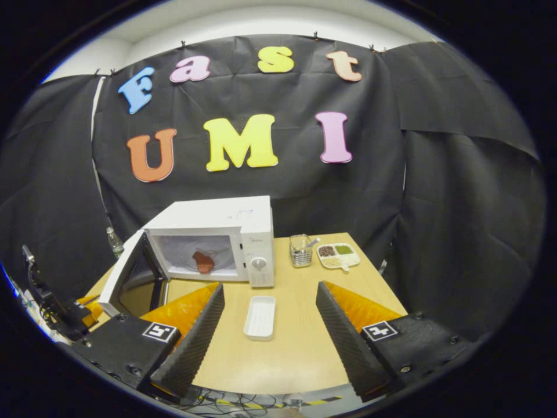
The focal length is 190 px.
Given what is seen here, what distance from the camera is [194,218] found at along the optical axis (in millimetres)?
544

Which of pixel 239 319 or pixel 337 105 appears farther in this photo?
pixel 337 105

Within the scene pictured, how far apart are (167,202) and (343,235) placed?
3.164ft

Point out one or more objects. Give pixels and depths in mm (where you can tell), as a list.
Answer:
- white microwave [214,223]: 511 mm
- divided dish [335,255]: 715 mm
- wire utensil holder [300,250]
- empty white tray [260,317]: 420 mm
- wooden table [290,355]

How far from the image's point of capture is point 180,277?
1.917 ft

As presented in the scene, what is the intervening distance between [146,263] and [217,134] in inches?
29.06

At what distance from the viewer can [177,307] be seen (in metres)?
0.089

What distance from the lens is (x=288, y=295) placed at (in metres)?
0.527

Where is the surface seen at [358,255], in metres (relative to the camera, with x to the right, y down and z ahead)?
(0.341, 0.220, 0.707)

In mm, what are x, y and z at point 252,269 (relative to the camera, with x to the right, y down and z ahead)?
(-75, 205, 519)

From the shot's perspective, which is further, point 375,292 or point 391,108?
point 391,108

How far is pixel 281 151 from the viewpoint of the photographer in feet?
2.866

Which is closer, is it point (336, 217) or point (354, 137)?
point (354, 137)

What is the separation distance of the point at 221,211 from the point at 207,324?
54.9 centimetres

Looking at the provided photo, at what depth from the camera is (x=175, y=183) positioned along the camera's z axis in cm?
86.3

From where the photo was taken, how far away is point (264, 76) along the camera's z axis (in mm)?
717

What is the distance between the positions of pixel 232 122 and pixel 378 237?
3.713 feet

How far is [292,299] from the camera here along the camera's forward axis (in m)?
0.506
